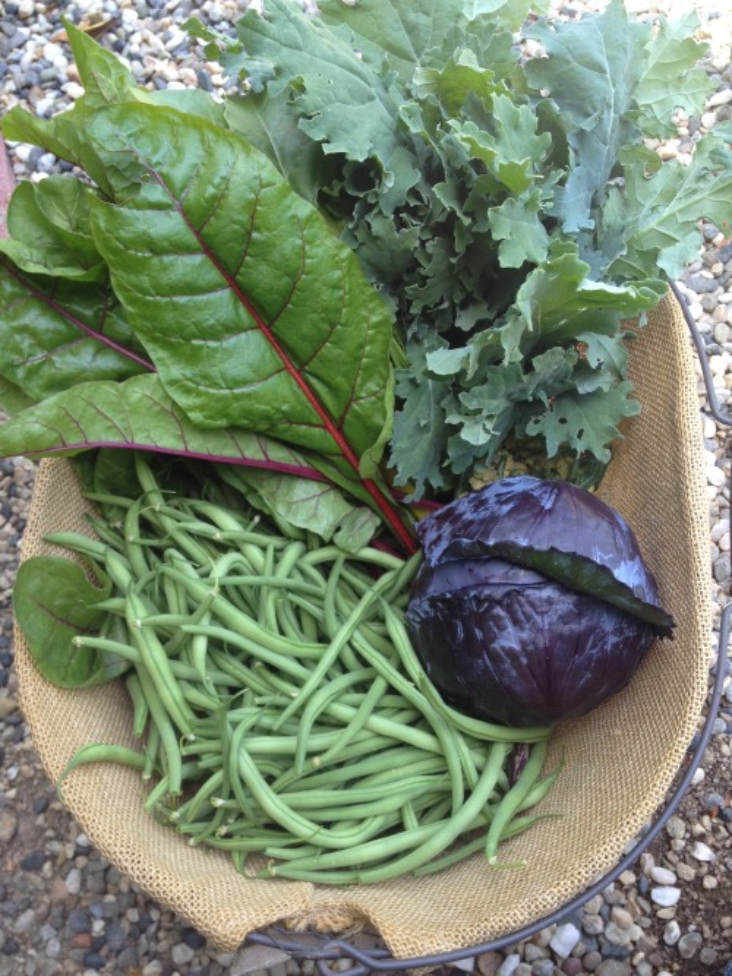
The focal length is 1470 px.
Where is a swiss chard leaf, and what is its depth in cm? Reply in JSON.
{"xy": [242, 290], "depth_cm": 80.6}
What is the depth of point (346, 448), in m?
0.853
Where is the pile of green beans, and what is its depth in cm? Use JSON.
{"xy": [290, 698], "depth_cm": 79.9}
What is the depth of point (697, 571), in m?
0.778
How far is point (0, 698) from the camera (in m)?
0.998
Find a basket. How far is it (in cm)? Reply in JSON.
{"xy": [596, 739], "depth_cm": 80.8}
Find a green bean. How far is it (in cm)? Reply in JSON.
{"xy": [398, 843], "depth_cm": 77.7}
